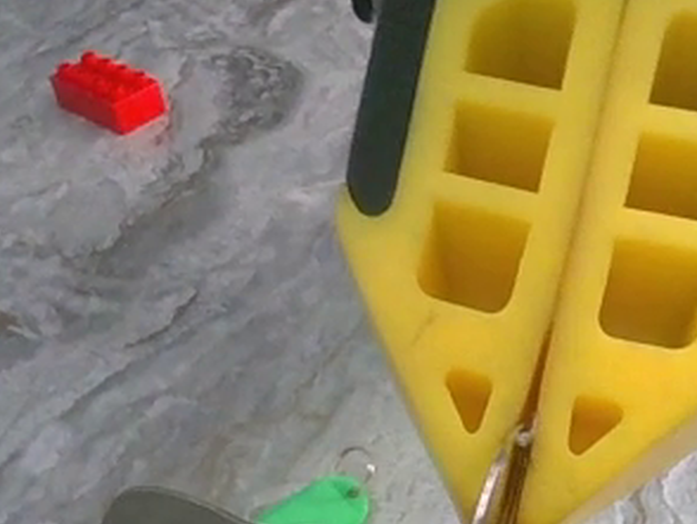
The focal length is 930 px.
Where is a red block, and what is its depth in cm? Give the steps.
Location: (114, 96)
Edge pixels: (97, 122), (120, 65)
Apparent size = sqrt((120 - 97)^2 + (122 - 65)^2) = 61 px
Real size: about 3.5 cm
Distance from the camera = focal length * real size / apparent size = 930 * 3.5 / 61 = 53.4 cm
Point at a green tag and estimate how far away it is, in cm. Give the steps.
Location: (330, 503)
Edge pixels: (276, 503), (368, 503)
Apparent size = 368 - 276 = 92 px
Real size: about 3.0 cm
Distance from the camera = focal length * real size / apparent size = 930 * 3.0 / 92 = 30.3 cm
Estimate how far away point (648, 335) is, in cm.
10.3
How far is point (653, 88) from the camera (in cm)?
9.7
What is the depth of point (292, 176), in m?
0.457
